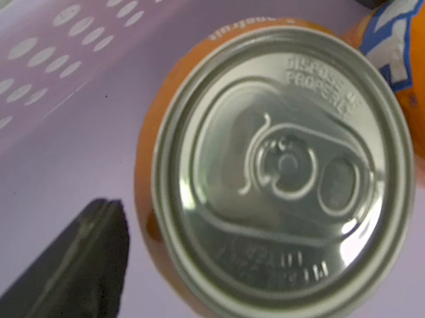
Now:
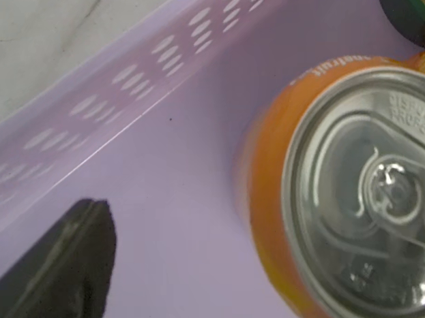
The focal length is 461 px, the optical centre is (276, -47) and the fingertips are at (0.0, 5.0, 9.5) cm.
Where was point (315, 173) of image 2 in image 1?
[196, 149]
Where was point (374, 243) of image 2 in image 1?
[260, 222]
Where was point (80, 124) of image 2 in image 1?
out of view
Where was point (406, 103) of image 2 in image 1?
[307, 66]
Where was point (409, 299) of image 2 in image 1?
[302, 281]
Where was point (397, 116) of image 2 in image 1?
[294, 80]
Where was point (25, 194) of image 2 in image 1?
out of view
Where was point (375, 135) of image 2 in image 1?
[267, 102]
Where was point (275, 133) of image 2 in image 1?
[158, 106]
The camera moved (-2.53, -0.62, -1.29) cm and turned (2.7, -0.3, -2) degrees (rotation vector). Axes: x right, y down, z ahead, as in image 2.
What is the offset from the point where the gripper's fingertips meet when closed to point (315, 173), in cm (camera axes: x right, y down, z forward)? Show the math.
In image 1: (196, 149)
Lens distortion: small
Corrected for the turn = (196, 149) rotated by (-2.7, 0.3, 2) degrees = (189, 172)
Parallax in x = 189 - 315 = -126 px
Pixels from centre = 189 - 276 = -87 px
Depth = (focal length * move right - pixels from centre * move ahead) / parallax = (461 * (-2.53) - (-87) * (-1.29)) / (-126) = (-1166.33 - 112.23) / (-126) = -1278.56 / (-126) = 10.1 cm
Right of the camera: about 0.8 cm
Down from the camera: about 4.6 cm
From the fingertips = (right, down, depth) - fingertips = (0.8, 4.6, 10.1) - (0.0, 5.0, 9.5) = (0.8, -0.4, 0.6) cm
Between the fingers? maybe
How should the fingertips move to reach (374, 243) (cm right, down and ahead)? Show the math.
In image 1: (260, 222)
Lens distortion: small
Corrected for the turn = (260, 222) rotated by (-2.7, 0.3, 2) degrees = (252, 251)
Parallax in x = 252 - 374 = -122 px
Pixels from centre = 252 - 276 = -24 px
Depth = (focal length * move right - pixels from centre * move ahead) / parallax = (461 * (-2.53) - (-24) * (-1.29)) / (-122) = (-1166.33 - 30.96) / (-122) = -1197.29 / (-122) = 9.8 cm
Right of the camera: about 2.1 cm
Down from the camera: about 5.8 cm
From the fingertips = (right, down, depth) - fingertips = (2.1, 5.8, 9.8) - (0.0, 5.0, 9.5) = (2.1, 0.8, 0.3) cm
Between the fingers? maybe
